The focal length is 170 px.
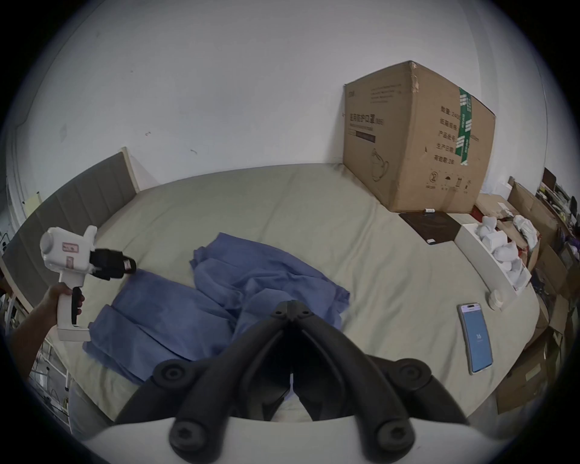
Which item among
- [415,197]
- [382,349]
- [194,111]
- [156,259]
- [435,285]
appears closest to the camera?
[382,349]

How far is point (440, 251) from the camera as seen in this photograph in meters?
0.35

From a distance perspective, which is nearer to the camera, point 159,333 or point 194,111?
point 159,333

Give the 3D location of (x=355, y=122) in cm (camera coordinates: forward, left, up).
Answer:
(70.6, -32.6, 55.2)

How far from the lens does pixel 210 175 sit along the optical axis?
3.086ft

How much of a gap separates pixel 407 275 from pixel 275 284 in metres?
0.28

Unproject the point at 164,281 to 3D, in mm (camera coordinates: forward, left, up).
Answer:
(309, 283, -111)

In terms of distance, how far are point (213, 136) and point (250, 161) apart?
0.922ft

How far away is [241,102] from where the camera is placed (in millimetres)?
755

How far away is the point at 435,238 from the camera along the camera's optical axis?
15.29 inches

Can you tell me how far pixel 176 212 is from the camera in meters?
0.58

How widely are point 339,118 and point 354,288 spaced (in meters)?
0.95

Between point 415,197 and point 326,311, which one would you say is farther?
point 415,197

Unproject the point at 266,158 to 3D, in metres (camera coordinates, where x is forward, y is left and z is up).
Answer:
(0.966, 0.141, 0.445)

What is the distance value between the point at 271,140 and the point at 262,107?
0.667ft

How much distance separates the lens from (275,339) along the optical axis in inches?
2.79

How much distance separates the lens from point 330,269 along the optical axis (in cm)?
33.8

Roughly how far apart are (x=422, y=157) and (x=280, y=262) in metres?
0.52

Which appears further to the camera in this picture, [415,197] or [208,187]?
[208,187]

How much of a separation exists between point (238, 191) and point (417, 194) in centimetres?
68.0

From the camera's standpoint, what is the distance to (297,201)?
582mm

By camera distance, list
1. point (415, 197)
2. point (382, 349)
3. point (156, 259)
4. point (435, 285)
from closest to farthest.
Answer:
point (382, 349)
point (435, 285)
point (156, 259)
point (415, 197)

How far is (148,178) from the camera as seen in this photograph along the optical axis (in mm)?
956
